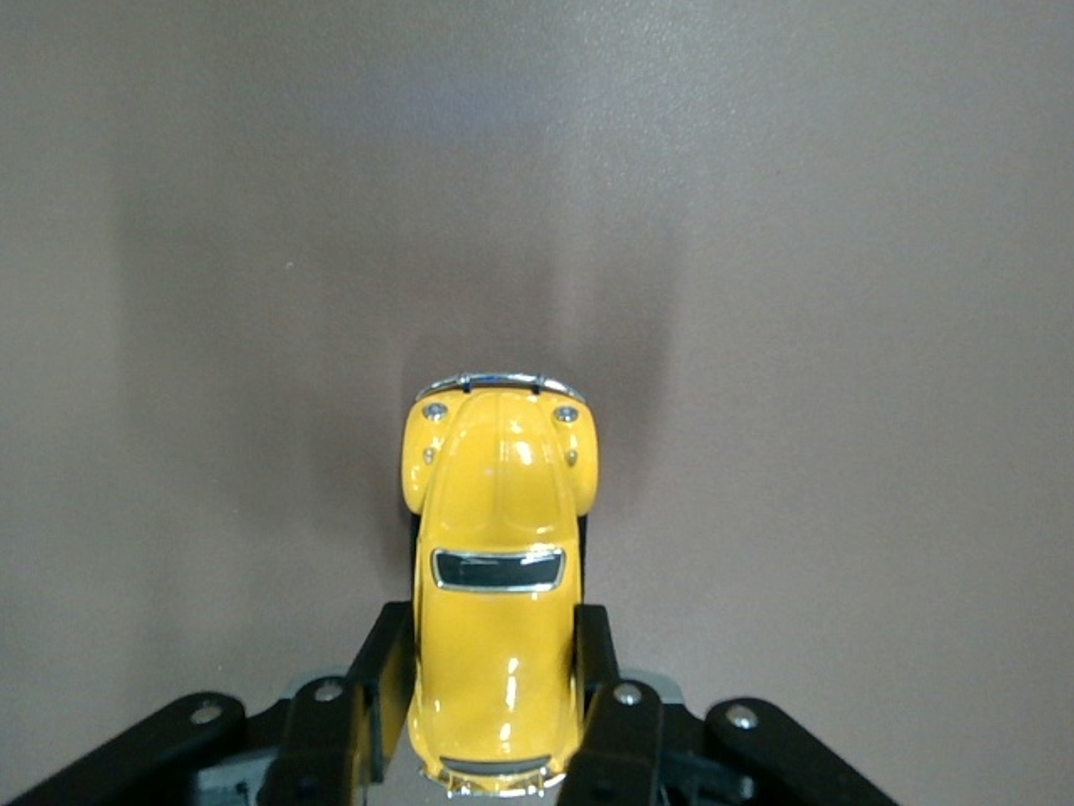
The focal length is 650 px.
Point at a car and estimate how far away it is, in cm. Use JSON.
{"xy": [500, 460], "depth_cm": 14.3}
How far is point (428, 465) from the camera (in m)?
0.150
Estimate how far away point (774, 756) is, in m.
0.098
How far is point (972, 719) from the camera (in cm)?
19.1
